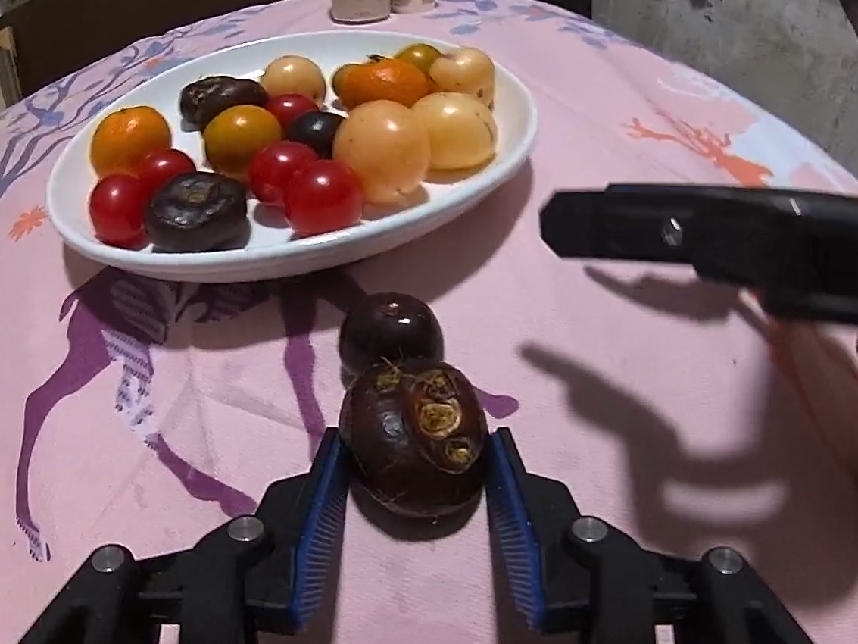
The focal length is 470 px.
the on-screen vertical direction for getting the dark wrinkled fruit at pixel (412, 421) to the dark round fruit at pixel (197, 212) is up
The horizontal direction the dark round fruit at pixel (197, 212) must move in the image to reach the dark wrinkled fruit at pixel (412, 421) is right.
From the camera's view, relative to the dark wrinkled fruit at pixel (412, 421), the white oval plate at pixel (273, 253) is on the left.
toward the dark round fruit at pixel (197, 212), the camera-relative depth direction for the dark wrinkled fruit at pixel (412, 421): farther
The answer for where the white oval plate at pixel (273, 253) is vertically in the image relative to the dark wrinkled fruit at pixel (412, 421) is up.
